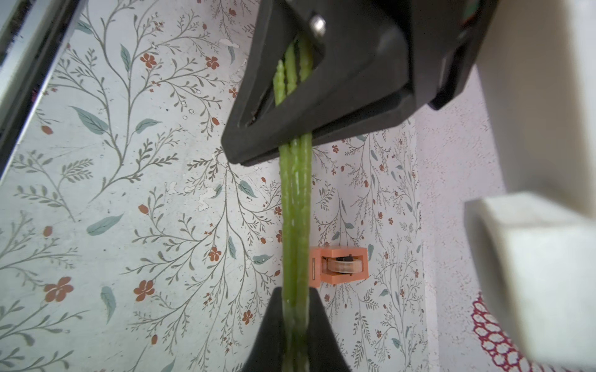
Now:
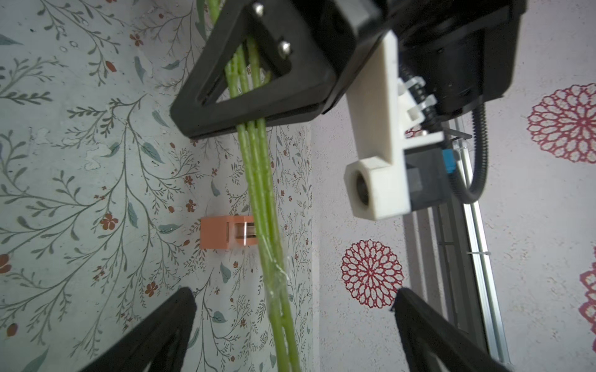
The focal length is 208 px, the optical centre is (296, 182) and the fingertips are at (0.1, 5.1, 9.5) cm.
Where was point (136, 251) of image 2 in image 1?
[235, 280]
